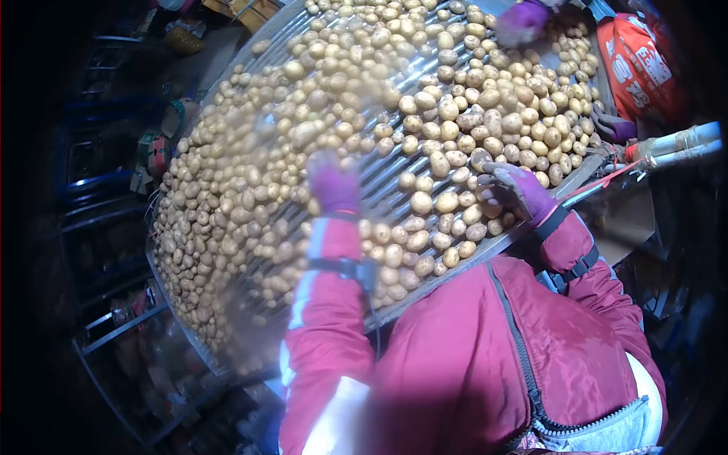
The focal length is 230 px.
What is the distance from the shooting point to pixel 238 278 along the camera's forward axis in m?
0.698

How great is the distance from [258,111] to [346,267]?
0.530 m

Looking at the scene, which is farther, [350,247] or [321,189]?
[321,189]

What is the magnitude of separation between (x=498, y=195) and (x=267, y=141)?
633 mm

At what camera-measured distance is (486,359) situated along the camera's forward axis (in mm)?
169

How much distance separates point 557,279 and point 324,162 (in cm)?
49.1

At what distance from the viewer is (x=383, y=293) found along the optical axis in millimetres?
563

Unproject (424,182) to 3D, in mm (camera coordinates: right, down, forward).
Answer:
(103, -110, 490)

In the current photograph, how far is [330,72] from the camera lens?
0.461 meters

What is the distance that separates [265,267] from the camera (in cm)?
66.9

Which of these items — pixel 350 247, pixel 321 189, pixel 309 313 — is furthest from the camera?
pixel 321 189

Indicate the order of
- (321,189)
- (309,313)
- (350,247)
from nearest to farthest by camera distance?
(309,313) < (350,247) < (321,189)

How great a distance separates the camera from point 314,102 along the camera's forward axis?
19.13 inches

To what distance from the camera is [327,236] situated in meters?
0.384

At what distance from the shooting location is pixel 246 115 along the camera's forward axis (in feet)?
1.794

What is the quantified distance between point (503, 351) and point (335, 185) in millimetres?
393

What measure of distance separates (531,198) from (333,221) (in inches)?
13.20

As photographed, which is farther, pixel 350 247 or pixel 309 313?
pixel 350 247

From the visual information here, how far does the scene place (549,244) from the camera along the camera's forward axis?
0.976 feet

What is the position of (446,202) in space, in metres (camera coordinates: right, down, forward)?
(0.147, -0.065, 0.474)

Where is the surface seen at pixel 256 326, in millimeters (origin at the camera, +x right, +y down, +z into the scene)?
(-439, 340, 717)

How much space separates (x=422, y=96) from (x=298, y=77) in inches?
13.83

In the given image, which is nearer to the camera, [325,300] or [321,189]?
[325,300]
